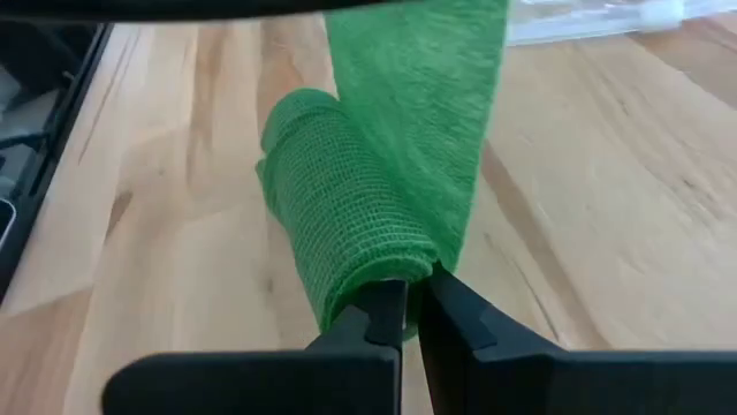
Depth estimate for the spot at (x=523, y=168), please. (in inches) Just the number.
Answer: 5.4
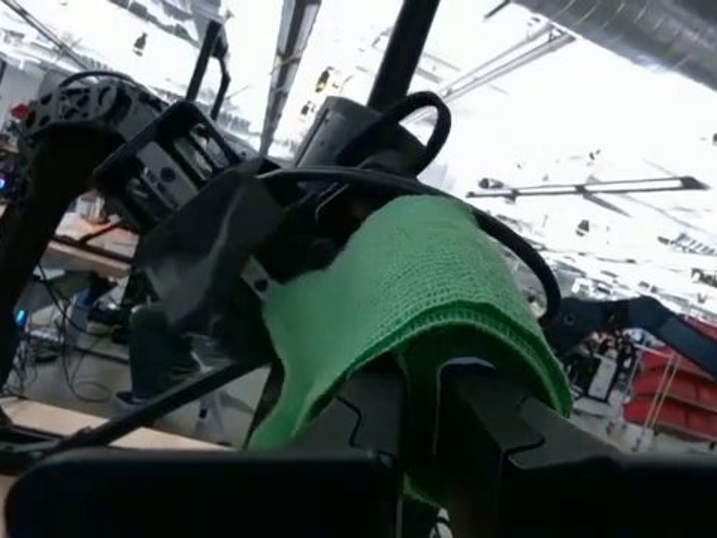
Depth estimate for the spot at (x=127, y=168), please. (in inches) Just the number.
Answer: 8.7
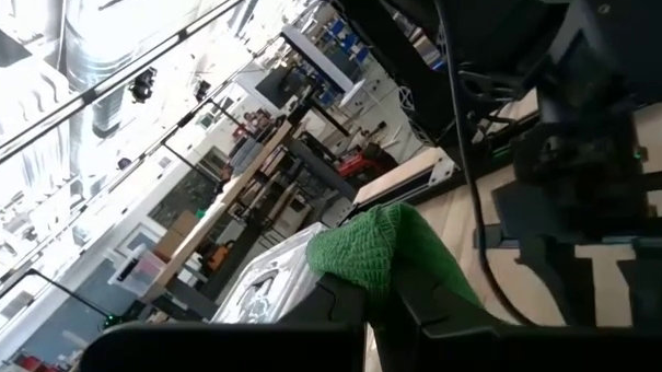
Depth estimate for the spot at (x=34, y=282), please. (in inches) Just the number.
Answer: 141.6
